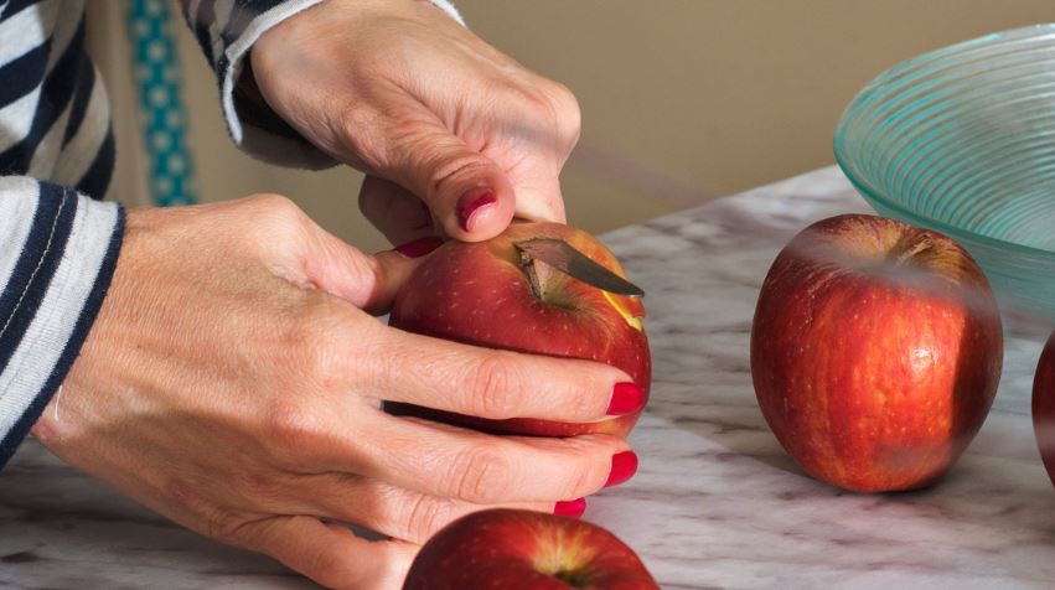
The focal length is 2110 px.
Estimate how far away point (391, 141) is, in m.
0.668
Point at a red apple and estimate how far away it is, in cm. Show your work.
Location: (875, 351)
Edge pixels: (860, 215), (888, 490)
Span in the image = √((888 - 860)² + (490 - 215)²) = 276 px
Physical span ≈ 8.0 cm
Depth = focal length × physical span / span in the image = 2110 × 8.0 / 276 = 61.2 cm
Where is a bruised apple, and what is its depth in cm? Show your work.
Location: (525, 316)
Edge pixels: (408, 279), (648, 356)
Span in the image = √((648 - 408)² + (356 - 279)²) = 252 px
Physical span ≈ 7.2 cm
Depth = focal length × physical span / span in the image = 2110 × 7.2 / 252 = 60.3 cm
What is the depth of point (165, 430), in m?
0.581
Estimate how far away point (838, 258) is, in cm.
61.8
